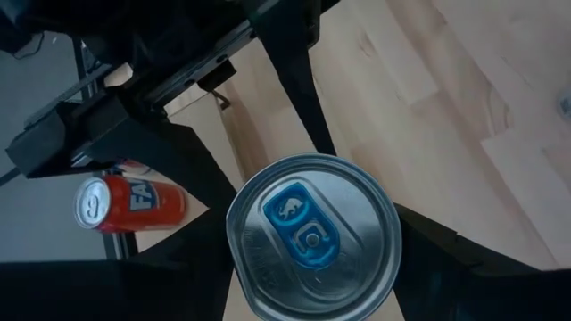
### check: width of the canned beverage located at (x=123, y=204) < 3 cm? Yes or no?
no

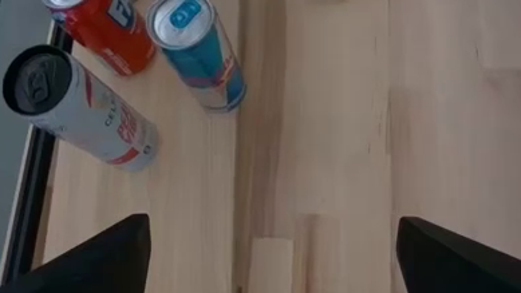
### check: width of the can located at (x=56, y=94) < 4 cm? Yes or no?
no

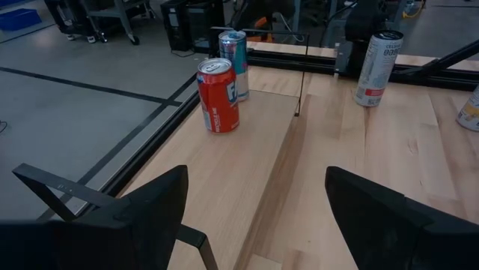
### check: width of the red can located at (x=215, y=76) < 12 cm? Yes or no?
yes

